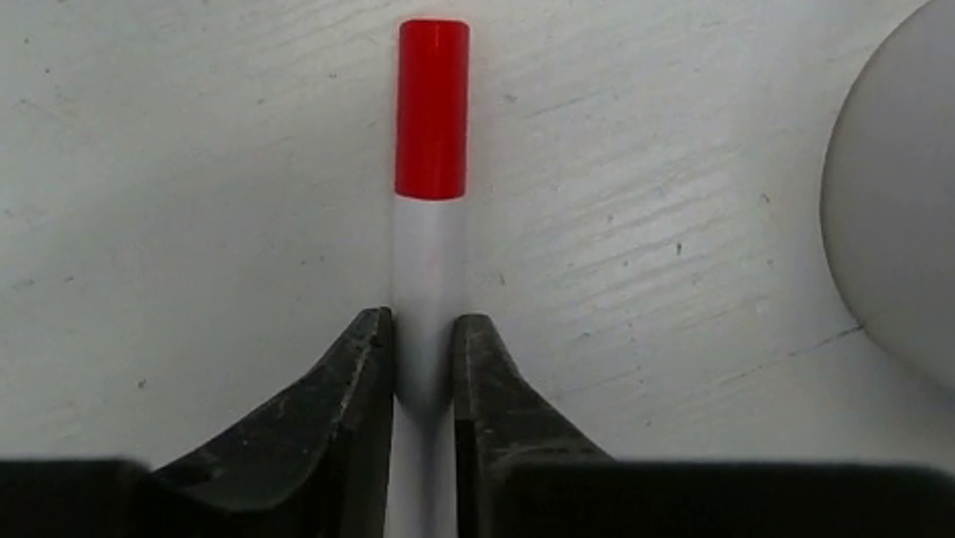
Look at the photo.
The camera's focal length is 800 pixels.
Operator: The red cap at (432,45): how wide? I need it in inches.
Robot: Around 0.5 inches
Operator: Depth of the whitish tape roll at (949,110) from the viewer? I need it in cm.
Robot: Around 12.2 centimetres
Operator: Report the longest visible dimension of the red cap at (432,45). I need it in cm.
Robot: Around 3.1 centimetres
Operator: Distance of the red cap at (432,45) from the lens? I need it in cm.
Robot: Around 13.5 centimetres
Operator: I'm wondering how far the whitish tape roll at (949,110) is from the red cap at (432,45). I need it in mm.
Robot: Around 82 millimetres
